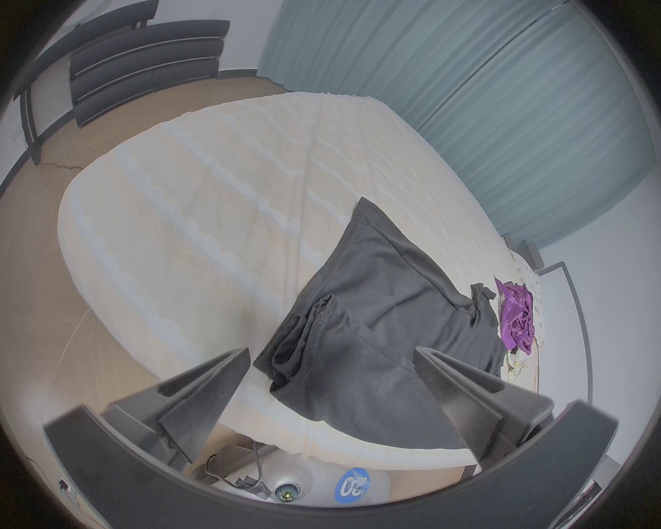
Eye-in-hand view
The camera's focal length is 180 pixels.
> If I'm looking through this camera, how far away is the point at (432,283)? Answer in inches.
10.9 in
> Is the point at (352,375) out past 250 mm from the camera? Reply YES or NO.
NO
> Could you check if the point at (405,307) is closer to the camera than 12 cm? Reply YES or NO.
NO
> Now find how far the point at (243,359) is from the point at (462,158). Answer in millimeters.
1749 mm
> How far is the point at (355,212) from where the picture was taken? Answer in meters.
0.245 m
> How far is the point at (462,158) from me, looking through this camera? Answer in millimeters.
1091 mm
